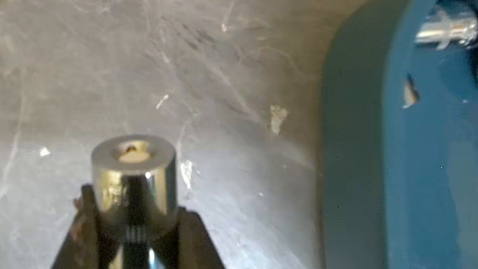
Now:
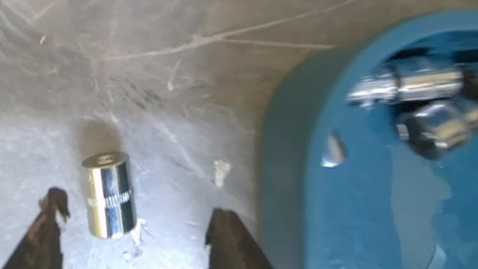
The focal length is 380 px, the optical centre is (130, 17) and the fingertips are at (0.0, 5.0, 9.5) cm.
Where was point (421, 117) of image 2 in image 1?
out of view
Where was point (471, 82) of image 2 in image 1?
out of view
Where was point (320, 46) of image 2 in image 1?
out of view
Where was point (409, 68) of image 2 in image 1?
out of view
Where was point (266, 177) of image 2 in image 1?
[327, 125]
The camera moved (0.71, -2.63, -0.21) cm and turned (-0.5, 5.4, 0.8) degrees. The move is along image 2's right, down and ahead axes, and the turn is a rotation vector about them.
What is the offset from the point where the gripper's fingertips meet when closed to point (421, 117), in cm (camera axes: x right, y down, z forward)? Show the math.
In image 1: out of view, so can't triangulate
Estimated depth ~ 15.7 cm
Right of the camera ~ 12.1 cm
Down from the camera ~ 3.9 cm
Offset = (right, down, depth) - fingertips = (12.1, 3.9, 15.7) - (0.0, 5.0, 9.5) = (12.1, -1.1, 6.2) cm
Would the fingertips close on that exact spot? no
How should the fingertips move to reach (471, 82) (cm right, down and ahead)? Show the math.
In image 1: out of view, so can't triangulate
Estimated depth ~ 15.9 cm
Right of the camera = (x - centre x) * depth / focal length = (471 - 130) * 15.9 / 380 = 14.3 cm
Down from the camera = (y - centre y) * depth / focal length = (82 - 17) * 15.9 / 380 = 2.7 cm
Offset = (right, down, depth) - fingertips = (14.3, 2.7, 15.9) - (0.0, 5.0, 9.5) = (14.3, -2.3, 6.4) cm
Would the fingertips close on that exact spot? no
